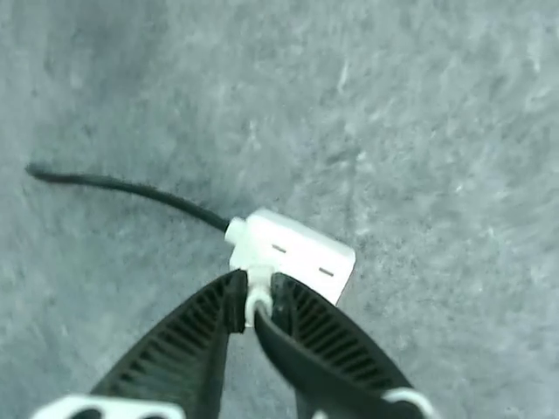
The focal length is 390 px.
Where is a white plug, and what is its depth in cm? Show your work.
Position in the image: (268, 239)
Edges: (227, 231), (350, 274)
Apparent span = sqrt((350 - 227)^2 + (274 - 231)^2) = 130 px
Actual span: about 5.7 cm
Depth = focal length * actual span / apparent span = 390 * 5.7 / 130 = 17.1 cm
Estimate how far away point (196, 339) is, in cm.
9.4
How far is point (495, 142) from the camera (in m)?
0.15
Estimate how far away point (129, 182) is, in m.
0.20
